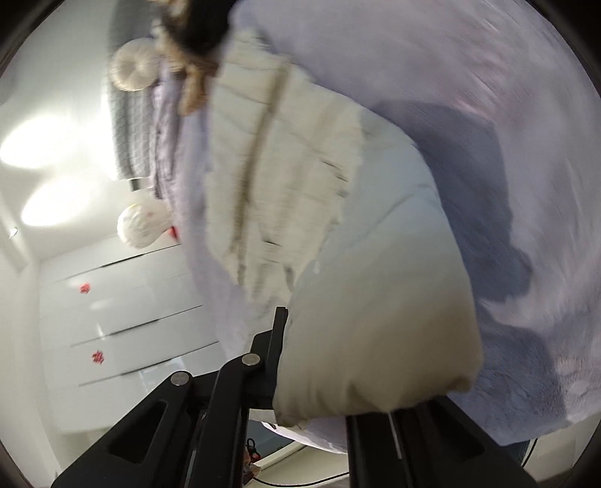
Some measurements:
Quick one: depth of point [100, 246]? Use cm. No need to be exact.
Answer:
The z-distance from the camera to point [100, 246] is 185cm.
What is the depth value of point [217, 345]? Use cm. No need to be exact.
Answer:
From where the picture was taken, point [217, 345] is about 178cm away.
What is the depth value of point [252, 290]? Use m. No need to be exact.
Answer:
Measured from the camera, point [252, 290] is 0.38m away.
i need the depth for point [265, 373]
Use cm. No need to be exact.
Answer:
Seen from the camera, point [265, 373] lies at a depth of 8cm.
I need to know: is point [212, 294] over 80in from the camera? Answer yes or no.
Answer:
no
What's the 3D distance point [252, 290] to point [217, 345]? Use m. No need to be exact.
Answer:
Point [252, 290] and point [217, 345] are 1.67m apart.
